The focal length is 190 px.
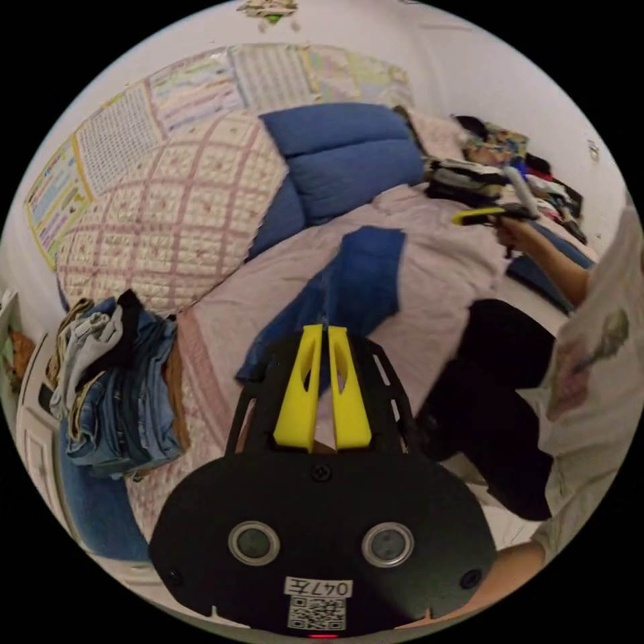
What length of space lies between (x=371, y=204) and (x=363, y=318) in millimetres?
1088

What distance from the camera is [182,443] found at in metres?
0.456

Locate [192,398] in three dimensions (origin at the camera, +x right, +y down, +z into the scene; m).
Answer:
(-0.482, 0.259, 0.555)

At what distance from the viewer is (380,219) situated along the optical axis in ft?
3.402

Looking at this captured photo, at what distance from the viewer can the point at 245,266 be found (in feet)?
3.047

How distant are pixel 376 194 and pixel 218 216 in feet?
3.576

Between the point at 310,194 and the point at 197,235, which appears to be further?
the point at 310,194

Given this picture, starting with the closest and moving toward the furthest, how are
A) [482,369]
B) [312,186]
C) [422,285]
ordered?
[482,369]
[422,285]
[312,186]

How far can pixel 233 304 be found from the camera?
2.609 feet

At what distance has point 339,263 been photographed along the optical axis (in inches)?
30.29

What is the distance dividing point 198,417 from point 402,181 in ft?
6.481

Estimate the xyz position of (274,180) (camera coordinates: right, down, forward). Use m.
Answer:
(-0.271, -0.786, 0.812)

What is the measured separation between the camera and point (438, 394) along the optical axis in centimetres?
44.0

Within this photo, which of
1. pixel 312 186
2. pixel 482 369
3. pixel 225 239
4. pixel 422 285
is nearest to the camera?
pixel 482 369

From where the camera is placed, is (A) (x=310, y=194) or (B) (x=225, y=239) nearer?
(B) (x=225, y=239)

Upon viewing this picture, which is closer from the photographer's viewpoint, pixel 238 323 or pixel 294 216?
pixel 238 323

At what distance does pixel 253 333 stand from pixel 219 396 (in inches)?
10.19

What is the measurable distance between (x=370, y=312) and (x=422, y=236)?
2.018 feet

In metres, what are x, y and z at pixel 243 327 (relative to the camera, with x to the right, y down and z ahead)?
(-0.324, 0.000, 0.702)

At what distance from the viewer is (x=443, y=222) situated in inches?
36.09

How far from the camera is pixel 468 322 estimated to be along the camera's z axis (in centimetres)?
53.7

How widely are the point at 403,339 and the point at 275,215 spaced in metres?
0.907

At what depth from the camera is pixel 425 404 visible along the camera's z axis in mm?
461
